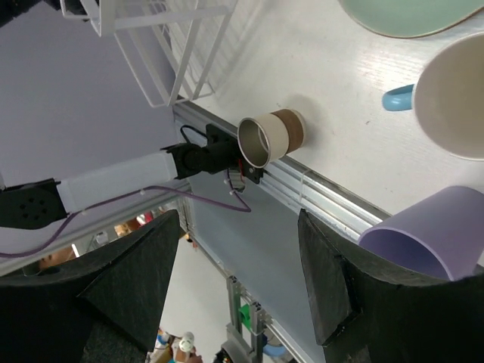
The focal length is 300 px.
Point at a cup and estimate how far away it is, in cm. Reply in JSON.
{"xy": [268, 136], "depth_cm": 41.4}
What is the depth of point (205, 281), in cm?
263.3
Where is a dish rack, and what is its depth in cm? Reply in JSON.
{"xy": [169, 39], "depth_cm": 69.6}
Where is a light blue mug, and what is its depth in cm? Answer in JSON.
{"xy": [397, 100], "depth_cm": 23.7}
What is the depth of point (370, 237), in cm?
27.7
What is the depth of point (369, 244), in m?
0.286
